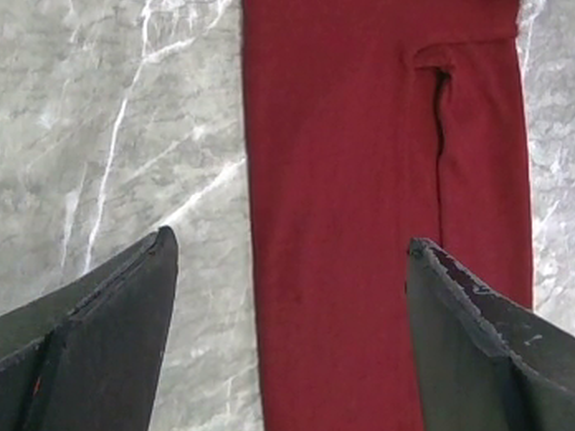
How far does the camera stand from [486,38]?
450 millimetres

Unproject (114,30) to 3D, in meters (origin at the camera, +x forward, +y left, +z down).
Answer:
(0.302, 0.081, -0.087)

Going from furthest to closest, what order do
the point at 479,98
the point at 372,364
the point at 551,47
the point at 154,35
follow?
the point at 551,47
the point at 479,98
the point at 372,364
the point at 154,35

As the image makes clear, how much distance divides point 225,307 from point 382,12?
0.660 ft

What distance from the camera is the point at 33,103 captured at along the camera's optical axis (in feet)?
0.932

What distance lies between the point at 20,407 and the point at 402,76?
0.362m

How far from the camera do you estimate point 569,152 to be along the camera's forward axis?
542 millimetres

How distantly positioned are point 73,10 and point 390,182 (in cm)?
21.2

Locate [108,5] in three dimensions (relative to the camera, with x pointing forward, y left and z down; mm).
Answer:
(299, 84, -98)

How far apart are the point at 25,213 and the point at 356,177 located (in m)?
0.187

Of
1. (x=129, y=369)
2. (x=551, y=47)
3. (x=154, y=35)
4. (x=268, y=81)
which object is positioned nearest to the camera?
(x=129, y=369)

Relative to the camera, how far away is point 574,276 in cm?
55.7

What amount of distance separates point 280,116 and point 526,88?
0.817 feet

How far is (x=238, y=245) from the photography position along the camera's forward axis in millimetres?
352

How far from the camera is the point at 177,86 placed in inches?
12.74

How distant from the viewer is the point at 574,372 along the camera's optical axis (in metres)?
0.074

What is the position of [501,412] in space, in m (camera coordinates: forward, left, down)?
(0.075, -0.025, 0.023)

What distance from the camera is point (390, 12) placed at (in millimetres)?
394

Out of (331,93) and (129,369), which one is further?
(331,93)

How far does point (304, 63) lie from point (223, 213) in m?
0.095

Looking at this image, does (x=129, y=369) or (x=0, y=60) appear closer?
(x=129, y=369)

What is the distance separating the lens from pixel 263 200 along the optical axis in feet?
1.151

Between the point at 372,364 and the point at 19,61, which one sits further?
the point at 372,364
